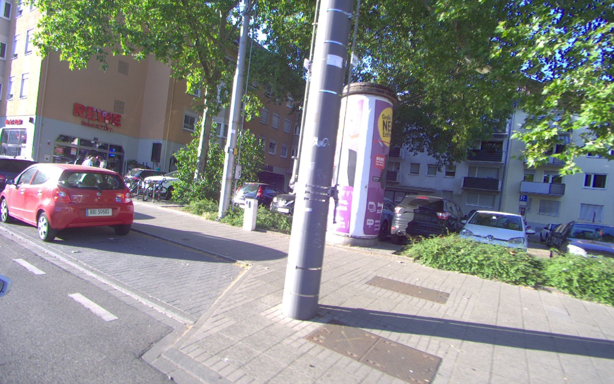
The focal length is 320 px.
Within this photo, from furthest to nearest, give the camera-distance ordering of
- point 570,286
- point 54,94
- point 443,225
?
point 54,94, point 443,225, point 570,286

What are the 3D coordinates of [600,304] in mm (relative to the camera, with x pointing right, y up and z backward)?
(5090, -1741, -5497)

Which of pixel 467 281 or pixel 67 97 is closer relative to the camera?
pixel 467 281

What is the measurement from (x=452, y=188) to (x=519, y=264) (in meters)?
30.8

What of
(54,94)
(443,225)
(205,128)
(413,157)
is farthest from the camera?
(413,157)

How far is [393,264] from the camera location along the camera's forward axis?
6.84 metres

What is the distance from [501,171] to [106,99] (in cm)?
3592

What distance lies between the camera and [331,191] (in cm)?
376

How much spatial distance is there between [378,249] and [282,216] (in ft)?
11.6

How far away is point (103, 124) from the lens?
22417 millimetres

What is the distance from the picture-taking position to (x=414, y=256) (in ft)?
24.0

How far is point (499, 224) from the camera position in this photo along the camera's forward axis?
28.9ft

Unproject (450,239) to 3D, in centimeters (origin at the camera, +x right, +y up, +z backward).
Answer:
(346, -91, -769)

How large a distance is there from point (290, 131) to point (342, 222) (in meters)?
29.6

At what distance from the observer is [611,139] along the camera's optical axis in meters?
5.92

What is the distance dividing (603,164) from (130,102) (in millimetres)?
40502

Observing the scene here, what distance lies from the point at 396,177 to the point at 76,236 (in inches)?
1339

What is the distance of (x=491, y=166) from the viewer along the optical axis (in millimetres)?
32932

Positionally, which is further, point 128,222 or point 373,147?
point 373,147

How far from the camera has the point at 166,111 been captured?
23220 mm

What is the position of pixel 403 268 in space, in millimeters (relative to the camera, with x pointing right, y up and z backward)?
(1990, -1370, -6606)

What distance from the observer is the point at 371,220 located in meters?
8.20

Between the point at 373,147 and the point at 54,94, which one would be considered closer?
the point at 373,147
